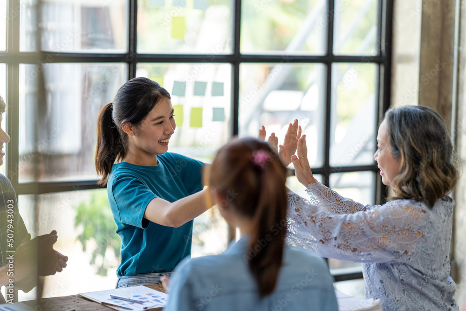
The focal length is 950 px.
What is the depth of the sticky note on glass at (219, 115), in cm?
538.3
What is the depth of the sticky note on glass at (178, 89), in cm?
518.0
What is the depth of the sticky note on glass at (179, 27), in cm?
511.3
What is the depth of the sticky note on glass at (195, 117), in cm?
529.7
